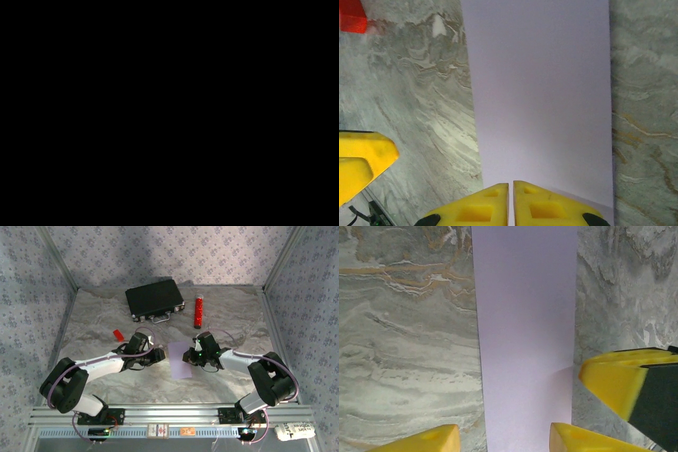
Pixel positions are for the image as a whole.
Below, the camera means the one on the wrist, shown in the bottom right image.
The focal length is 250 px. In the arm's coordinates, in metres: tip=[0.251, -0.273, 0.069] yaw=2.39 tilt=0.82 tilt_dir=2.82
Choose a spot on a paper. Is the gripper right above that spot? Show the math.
Paper: pixel (525, 324)
Where the gripper would land: (431, 399)
Gap right in the image ~ 0.074 m
Gap up in the image ~ 0.036 m
Image right, in the arm's axes = (cos(yaw), sin(yaw)) = (cos(2.39), sin(2.39)) = (-0.731, 0.683)
Image up, in the arm's axes = (-sin(yaw), cos(yaw)) = (-0.683, -0.731)
Move = gap right * image right + gap up * image up = 0.074 * (-0.731, 0.683) + 0.036 * (-0.683, -0.731) = (-0.079, 0.024) m
Target = tip + move = (0.251, -0.273) + (-0.079, 0.024) = (0.172, -0.249) m
Length of the move = sqrt((-0.079)**2 + 0.024**2) = 0.083 m
Lined up (within 0.02 m)? 0.083 >= 0.02, so no
